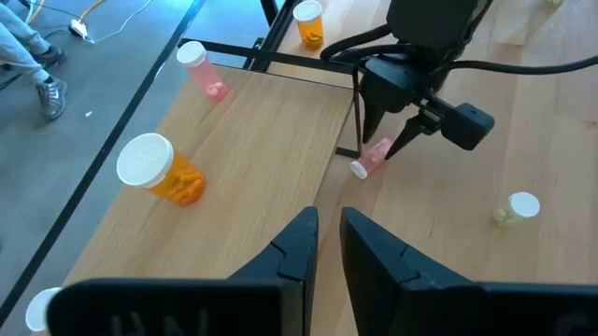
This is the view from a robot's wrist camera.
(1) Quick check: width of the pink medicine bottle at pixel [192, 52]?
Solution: Roughly 2.4 cm.
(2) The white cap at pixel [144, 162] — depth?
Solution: Roughly 23.7 cm.
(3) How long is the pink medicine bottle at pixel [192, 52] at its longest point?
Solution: Roughly 6.5 cm.
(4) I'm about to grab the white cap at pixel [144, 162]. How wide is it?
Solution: Roughly 4.5 cm.
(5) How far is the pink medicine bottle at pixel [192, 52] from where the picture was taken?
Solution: Roughly 28.1 cm.
